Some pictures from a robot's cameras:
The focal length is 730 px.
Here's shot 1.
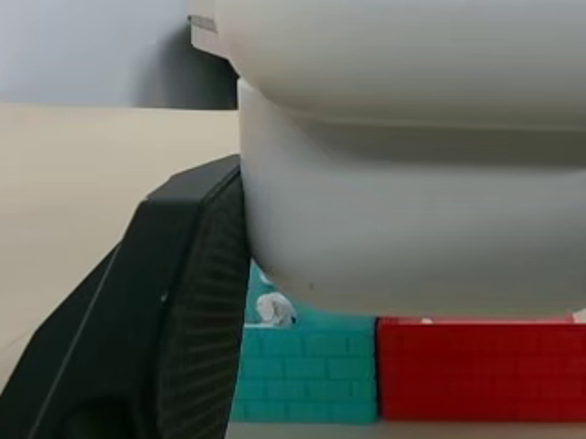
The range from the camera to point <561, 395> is twenty-six centimetres.
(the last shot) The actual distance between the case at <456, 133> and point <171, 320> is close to four centimetres.
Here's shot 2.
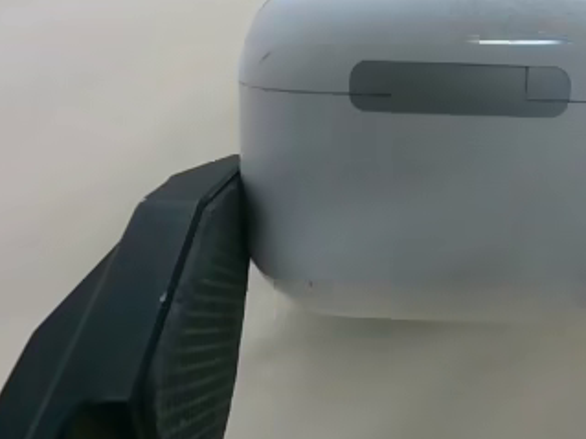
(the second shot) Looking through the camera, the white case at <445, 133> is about eight centimetres away.
